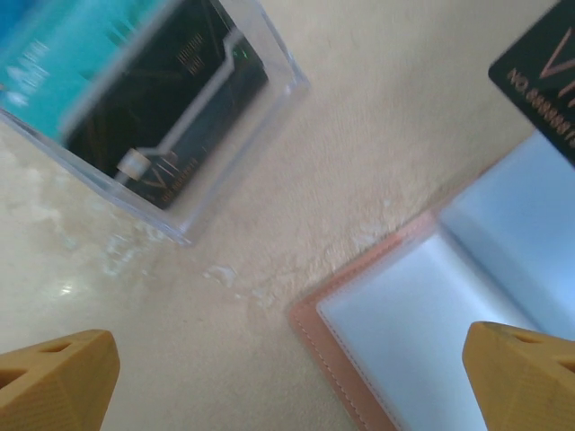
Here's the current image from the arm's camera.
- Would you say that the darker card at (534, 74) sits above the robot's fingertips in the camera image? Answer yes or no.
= yes
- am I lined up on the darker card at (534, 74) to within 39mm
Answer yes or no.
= no
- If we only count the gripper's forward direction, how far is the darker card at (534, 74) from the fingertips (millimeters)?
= 26
